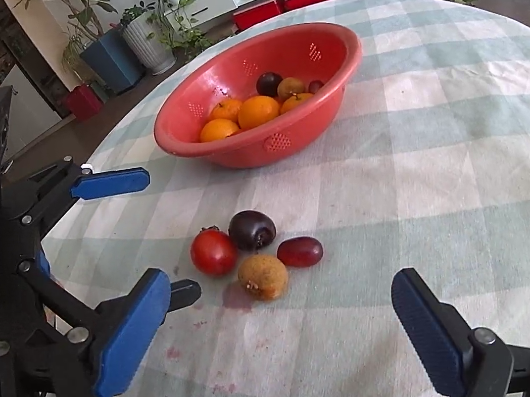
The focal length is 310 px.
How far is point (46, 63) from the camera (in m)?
2.215
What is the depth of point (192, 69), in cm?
49.0
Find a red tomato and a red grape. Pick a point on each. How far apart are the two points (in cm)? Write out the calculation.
Red tomato: at (213, 252), depth ~ 18.6 cm
Red grape: at (299, 251), depth ~ 17.4 cm
Offset across the image ~ 5.2 cm
Depth offset = 18.6 - 17.4 = 1.2 cm
Distance = sqrt(offset across the image**2 + depth offset**2) = sqrt(5.2**2 + 1.2**2) = 5.3 cm
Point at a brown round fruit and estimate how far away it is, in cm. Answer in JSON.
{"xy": [263, 275], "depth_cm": 16.3}
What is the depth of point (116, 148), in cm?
41.1
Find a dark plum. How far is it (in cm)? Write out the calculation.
Location: (251, 230)
Edges: (230, 239), (272, 221)
Span in the image = sqrt((272 - 230)**2 + (239 - 221)**2) = 46 px
True span ~ 2.9 cm
Depth = focal length * true span / span in the image = 310 * 2.9 / 46 = 19.5 cm
